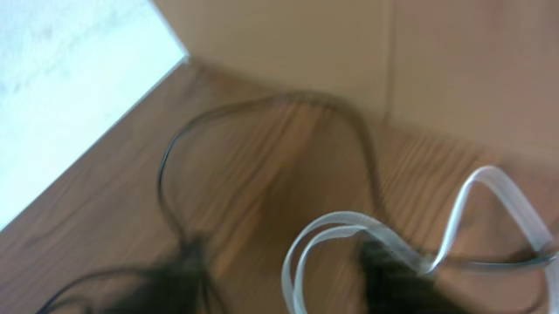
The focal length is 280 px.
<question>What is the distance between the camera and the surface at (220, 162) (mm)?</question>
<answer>405 mm</answer>
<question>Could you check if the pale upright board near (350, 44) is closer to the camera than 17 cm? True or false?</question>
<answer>false</answer>
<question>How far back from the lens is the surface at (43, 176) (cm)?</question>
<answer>43.8 cm</answer>
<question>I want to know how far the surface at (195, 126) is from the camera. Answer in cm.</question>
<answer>46.6 cm</answer>
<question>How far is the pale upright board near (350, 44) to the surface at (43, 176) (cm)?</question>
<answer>48.8 cm</answer>
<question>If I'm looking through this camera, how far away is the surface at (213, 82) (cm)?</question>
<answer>52.4 cm</answer>
